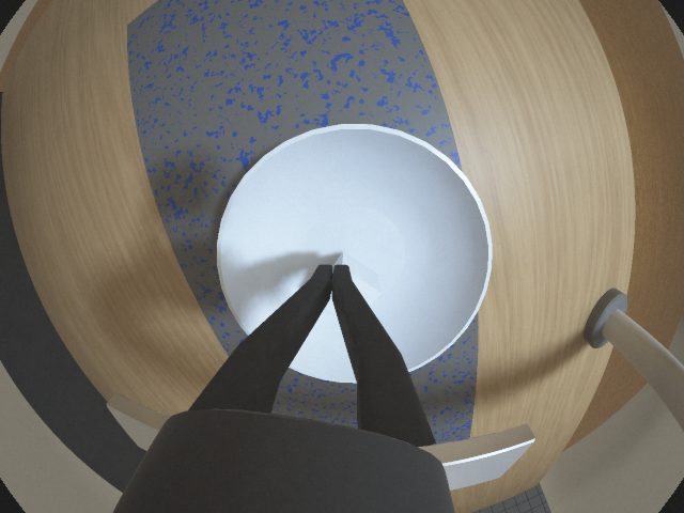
Distance from the claw tips to the bowl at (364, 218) is estimated at five centimetres.
In this image, the spot at (110, 119) sits on the gripper's left.
The end effector points straight at the spot at (480, 372) after shifting seventeen centimetres to the right and fourteen centimetres down.
The side-to-side move that centers the gripper on the spot at (298, 266) is three centimetres to the left.
According to the wrist camera, the spot at (110, 119) sits relative to the claw's center line at fifteen centimetres up.
The distance between the camera and the spot at (110, 119) comes out to sixteen centimetres.
